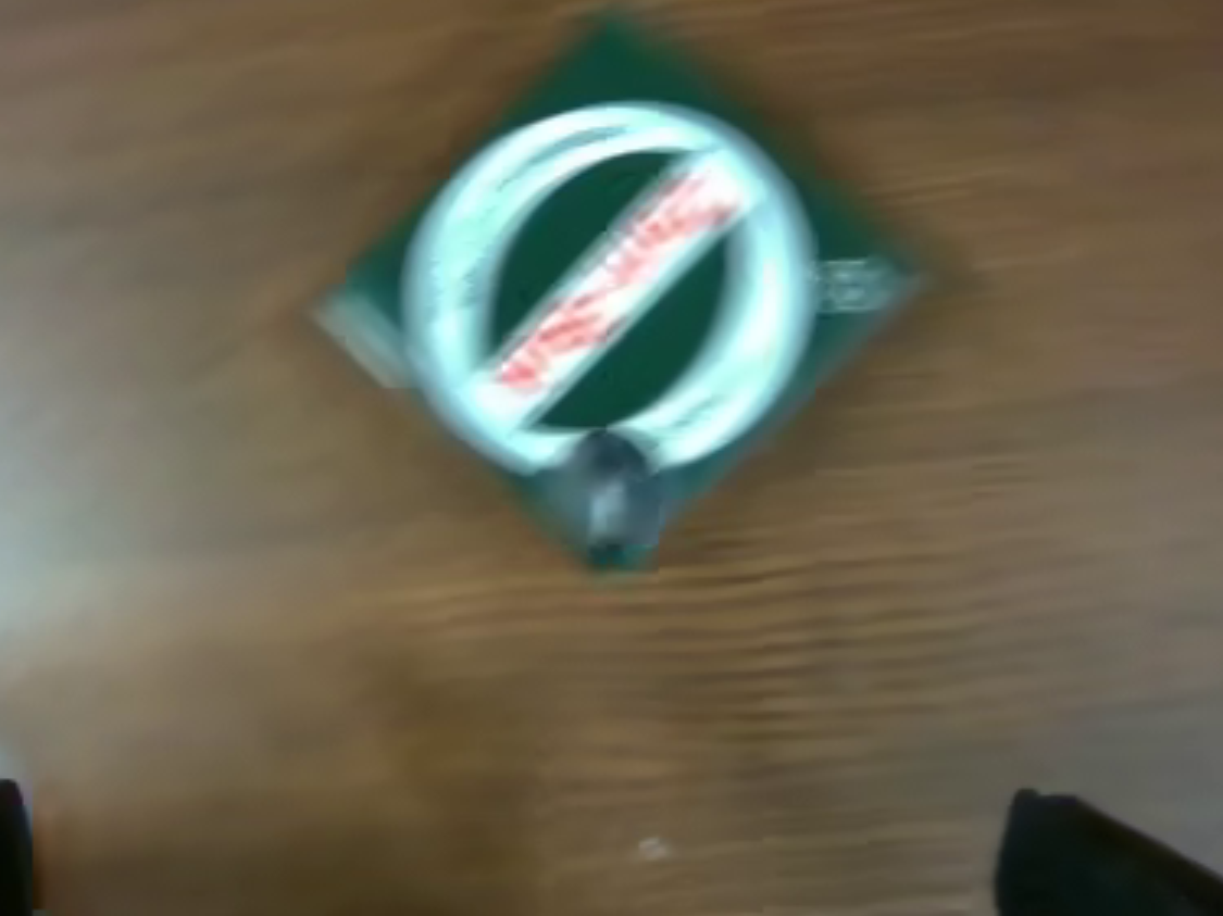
(1) Not the length, the width: how wide is the green box?
a. 64 mm b. 134 mm
Solution: a. 64 mm
(2) I want to know how far the green box is from the camera.
a. 39 mm b. 157 mm c. 78 mm d. 19 mm
Solution: b. 157 mm
